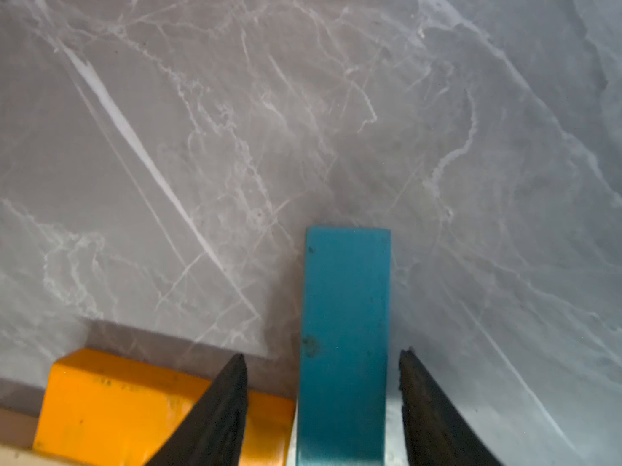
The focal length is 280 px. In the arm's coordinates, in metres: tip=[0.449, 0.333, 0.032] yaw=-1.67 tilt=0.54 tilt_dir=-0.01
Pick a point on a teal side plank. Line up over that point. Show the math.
Teal side plank: at (346, 300)
Spot straight below the gripper: (326, 369)
Error right in the image: about 0.007 m
Error up in the image: about 0.022 m
Image right, in the arm's axes = (cos(yaw), sin(yaw)) = (cos(-1.67), sin(-1.67)) = (-0.099, -0.995)
Image up, in the arm's axes = (-sin(yaw), cos(yaw)) = (0.995, -0.099)
Move = error right * image right + error up * image up = 0.007 * (-0.099, -0.995) + 0.022 * (0.995, -0.099) = (0.021, -0.009) m
Target = tip + move = (0.449, 0.333) + (0.021, -0.009) = (0.470, 0.324) m
Length of the move = sqrt(0.021^2 + (-0.009)^2) = 0.023 m
Lined up already (within 0.02 m)? 0.023 >= 0.02, so no
